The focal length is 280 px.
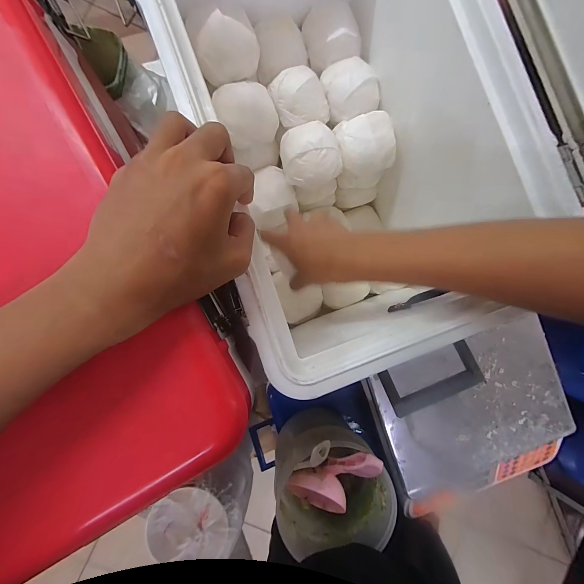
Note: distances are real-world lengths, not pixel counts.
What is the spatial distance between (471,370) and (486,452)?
307 mm

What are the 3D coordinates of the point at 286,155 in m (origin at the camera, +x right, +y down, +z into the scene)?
(-0.008, -0.191, 0.393)

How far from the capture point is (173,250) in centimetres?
15.3

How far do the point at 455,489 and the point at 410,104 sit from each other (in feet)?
2.012

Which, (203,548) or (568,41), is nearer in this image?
(568,41)

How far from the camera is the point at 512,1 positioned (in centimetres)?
26.1

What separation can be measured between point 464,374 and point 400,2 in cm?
43.8

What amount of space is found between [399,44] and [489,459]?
65.4 cm

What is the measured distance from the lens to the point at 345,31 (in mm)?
379

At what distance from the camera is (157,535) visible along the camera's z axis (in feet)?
1.469

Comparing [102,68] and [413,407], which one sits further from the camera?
[102,68]

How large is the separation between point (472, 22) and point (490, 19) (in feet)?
0.050

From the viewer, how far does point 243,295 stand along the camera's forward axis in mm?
224

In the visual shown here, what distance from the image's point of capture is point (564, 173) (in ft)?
0.838

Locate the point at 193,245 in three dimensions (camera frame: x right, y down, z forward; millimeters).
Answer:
(-55, -26, 158)

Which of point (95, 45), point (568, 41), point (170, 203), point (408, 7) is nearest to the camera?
point (170, 203)

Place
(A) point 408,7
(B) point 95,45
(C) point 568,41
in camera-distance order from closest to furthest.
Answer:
(C) point 568,41 < (A) point 408,7 < (B) point 95,45

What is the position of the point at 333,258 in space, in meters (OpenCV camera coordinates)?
(0.040, -0.033, 0.274)

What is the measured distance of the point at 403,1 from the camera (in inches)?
12.91

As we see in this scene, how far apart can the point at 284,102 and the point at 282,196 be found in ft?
0.398

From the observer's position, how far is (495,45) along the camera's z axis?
0.870ft

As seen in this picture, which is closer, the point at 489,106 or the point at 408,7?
the point at 489,106

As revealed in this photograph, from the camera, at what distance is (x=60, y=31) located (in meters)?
0.242
